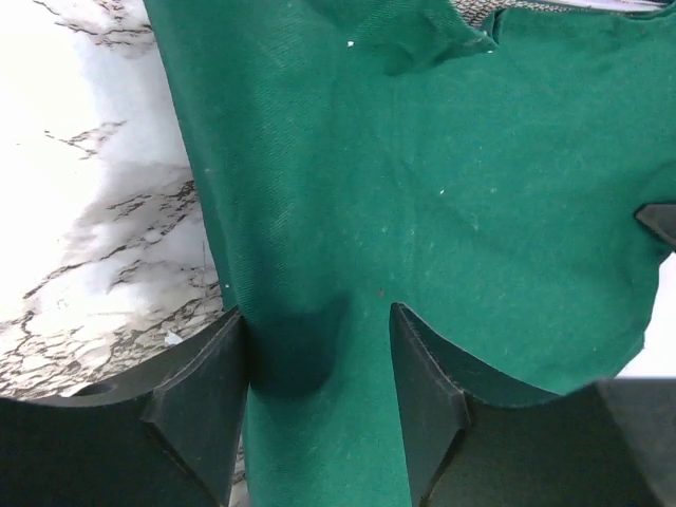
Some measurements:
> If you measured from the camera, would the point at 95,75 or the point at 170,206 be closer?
The point at 95,75.
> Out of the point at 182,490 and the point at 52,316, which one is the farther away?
The point at 52,316.
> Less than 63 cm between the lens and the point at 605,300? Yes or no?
Yes.
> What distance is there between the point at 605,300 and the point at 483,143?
19.3 cm.
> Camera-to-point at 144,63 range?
14.5 cm.
